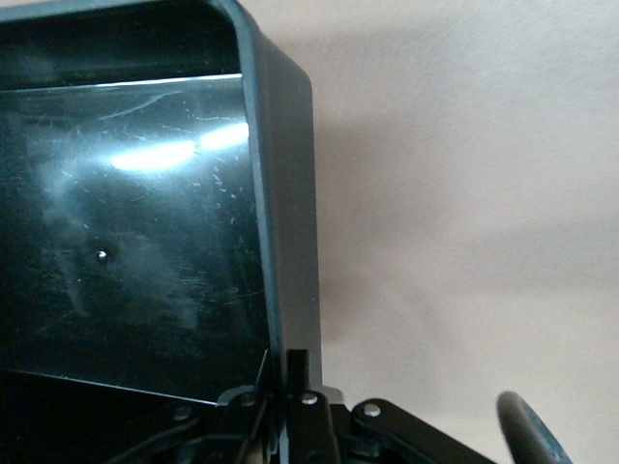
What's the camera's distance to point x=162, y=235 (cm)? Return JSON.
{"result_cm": 22.5}
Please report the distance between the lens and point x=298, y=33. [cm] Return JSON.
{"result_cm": 20.4}
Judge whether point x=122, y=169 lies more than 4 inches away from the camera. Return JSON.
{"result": true}
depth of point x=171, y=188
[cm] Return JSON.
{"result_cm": 21.4}
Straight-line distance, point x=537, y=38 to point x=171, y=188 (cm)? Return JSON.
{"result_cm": 20.7}
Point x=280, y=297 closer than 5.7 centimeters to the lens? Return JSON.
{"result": false}
